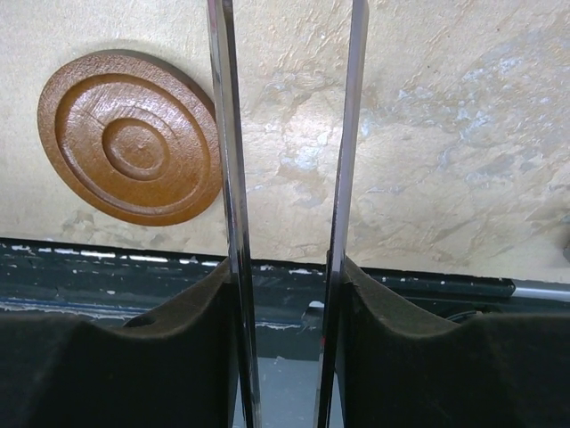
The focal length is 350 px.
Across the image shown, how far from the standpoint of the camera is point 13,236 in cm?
26.1

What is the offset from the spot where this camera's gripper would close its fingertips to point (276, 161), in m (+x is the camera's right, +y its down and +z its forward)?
(-0.008, -0.052, 0.073)

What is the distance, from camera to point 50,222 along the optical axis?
25.3cm

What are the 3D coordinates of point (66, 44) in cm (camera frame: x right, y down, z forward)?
(-11.9, -9.3, 18.4)

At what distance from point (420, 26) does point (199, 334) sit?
18.4 centimetres

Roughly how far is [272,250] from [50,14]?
190 millimetres

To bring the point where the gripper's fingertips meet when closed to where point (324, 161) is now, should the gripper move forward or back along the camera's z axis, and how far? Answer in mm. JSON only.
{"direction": "forward", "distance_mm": 73}

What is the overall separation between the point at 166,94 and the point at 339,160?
10.6 centimetres

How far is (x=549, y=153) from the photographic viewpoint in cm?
21.7

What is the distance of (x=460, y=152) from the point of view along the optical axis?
21.7 centimetres

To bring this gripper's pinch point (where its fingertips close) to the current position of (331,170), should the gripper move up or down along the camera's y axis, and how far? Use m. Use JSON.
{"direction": "up", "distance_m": 0.047}

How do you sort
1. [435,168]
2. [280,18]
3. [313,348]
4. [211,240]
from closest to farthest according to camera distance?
[280,18] < [435,168] < [211,240] < [313,348]

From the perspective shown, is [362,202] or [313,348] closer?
[362,202]

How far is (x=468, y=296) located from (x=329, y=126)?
0.622 ft

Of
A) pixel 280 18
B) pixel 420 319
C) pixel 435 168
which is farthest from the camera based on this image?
pixel 435 168

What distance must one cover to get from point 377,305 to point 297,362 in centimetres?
27.7

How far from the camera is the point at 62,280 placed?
283 millimetres

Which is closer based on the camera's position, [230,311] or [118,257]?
[230,311]

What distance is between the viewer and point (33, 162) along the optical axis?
225 millimetres

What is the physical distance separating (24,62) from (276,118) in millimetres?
141

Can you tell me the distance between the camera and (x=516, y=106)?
0.200 meters

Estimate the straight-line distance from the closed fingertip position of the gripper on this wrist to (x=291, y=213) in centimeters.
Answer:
9.9

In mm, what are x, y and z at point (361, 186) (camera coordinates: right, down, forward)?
(47, -21, 232)

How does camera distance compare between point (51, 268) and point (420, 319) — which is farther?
point (51, 268)

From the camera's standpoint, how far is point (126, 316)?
0.982 ft

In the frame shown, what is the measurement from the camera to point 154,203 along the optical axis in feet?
0.751

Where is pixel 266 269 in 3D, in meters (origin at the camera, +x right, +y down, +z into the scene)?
(-0.019, 0.040, 0.275)
